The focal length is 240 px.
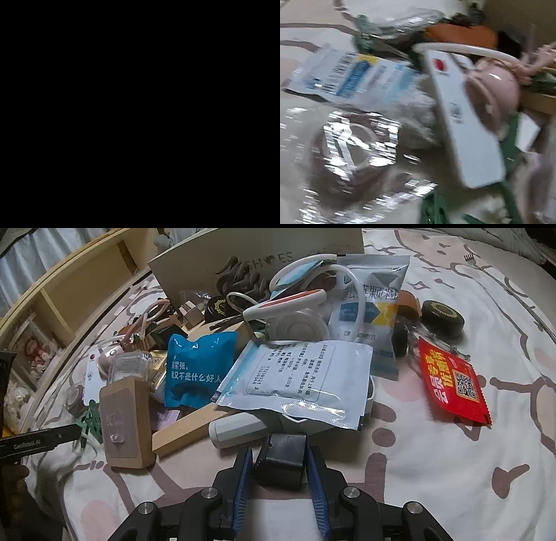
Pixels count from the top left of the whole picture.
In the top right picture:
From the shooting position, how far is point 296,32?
0.238 meters

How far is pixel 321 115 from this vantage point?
0.166 metres

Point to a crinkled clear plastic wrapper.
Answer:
(351, 163)

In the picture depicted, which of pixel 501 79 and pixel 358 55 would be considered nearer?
pixel 501 79

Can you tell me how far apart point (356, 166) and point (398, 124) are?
3.7cm

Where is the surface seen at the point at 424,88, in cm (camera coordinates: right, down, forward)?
(0.4, -1.4, 14.6)

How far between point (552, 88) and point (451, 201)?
0.115 metres

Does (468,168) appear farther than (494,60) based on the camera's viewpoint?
No

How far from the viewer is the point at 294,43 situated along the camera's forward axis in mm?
222

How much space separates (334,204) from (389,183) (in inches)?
1.42

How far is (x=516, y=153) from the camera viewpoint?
0.495 ft

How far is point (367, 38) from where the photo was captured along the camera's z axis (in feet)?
0.736

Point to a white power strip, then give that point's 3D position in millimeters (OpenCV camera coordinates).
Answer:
(462,120), at (25, 4, 136)

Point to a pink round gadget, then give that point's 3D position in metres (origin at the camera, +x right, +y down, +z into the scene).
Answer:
[493,89], at (0.047, -0.016, 0.144)

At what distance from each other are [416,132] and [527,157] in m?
0.091

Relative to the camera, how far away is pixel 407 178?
5.67 inches

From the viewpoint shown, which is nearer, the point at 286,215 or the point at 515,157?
the point at 286,215

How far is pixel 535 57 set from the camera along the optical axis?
0.593ft

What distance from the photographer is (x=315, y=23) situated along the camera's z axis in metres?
0.256

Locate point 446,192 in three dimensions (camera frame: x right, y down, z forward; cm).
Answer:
(1.8, 4.8, 14.1)
